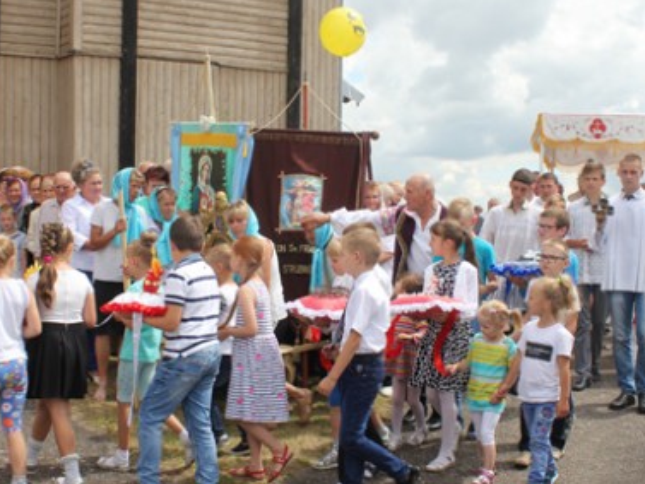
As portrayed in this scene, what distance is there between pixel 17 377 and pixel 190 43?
9656 millimetres

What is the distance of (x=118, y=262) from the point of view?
29.4 feet

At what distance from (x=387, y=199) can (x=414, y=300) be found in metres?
2.77

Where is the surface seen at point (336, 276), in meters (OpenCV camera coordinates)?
(0.11, 0.29, 8.45)

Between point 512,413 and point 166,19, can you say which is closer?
point 512,413

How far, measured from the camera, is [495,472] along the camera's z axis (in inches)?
264

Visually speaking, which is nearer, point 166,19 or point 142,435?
point 142,435

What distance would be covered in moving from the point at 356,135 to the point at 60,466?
185 inches

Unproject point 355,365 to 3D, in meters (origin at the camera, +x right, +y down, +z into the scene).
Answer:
(0.18, 0.70, 5.68)

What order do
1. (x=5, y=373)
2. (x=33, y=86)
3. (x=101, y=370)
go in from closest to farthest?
1. (x=5, y=373)
2. (x=101, y=370)
3. (x=33, y=86)

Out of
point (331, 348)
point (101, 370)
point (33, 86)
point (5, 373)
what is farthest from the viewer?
point (33, 86)

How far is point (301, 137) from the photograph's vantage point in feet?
31.9

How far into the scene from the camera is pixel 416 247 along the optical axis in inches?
314

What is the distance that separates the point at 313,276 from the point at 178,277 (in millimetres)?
3513

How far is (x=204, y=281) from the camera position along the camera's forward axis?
5819 mm

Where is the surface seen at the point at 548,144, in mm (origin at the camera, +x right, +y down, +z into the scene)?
(3275, -1420, 14502)

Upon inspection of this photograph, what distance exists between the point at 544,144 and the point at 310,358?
689cm

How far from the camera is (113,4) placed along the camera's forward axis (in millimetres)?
14003

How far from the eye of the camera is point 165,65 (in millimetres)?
14501

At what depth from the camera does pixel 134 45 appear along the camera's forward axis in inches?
558

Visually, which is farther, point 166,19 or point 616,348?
point 166,19

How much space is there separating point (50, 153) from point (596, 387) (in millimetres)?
8310

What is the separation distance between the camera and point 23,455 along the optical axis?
5810 millimetres
